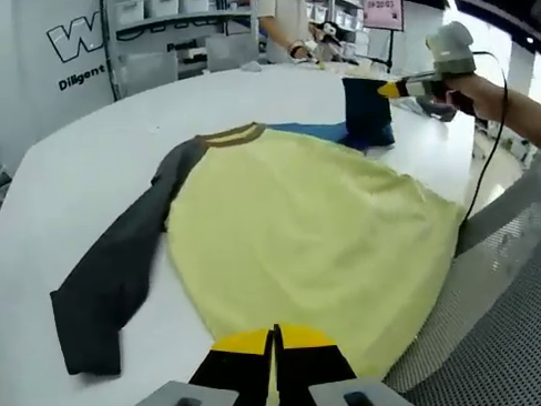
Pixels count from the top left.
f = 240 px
From the viewpoint of this photo, the blue template at (306, 129) is 45.8 centimeters away.
From the viewpoint of this photo, the yellow shirt at (306, 232) is 24.7 centimeters away.
From the viewpoint of this photo, pixel (340, 246) is 23.1 centimeters away.
From the viewpoint of this photo, pixel (255, 175) is 32.5 centimeters away.
From the viewpoint of this photo, the brown collar at (234, 132) is 43.4 centimeters away.
